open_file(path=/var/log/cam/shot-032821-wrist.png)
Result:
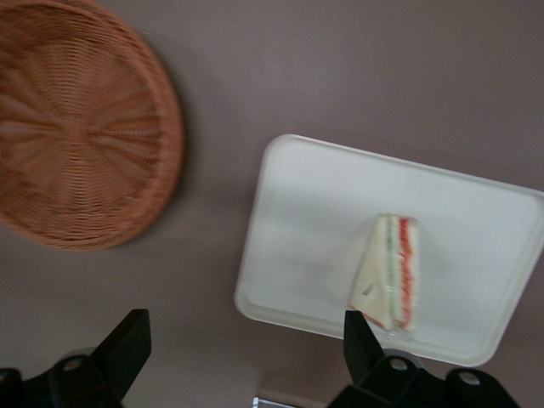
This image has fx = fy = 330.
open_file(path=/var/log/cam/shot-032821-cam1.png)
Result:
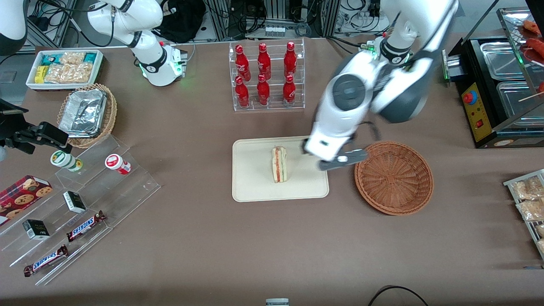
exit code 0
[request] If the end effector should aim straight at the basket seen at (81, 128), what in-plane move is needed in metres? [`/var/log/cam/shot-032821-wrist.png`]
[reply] 0.234 m left and 0.111 m up.
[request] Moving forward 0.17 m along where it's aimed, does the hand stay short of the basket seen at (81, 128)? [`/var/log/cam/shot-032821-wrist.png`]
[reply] Yes.
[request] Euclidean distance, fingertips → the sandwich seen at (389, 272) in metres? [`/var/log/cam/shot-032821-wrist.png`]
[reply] 0.314 m.
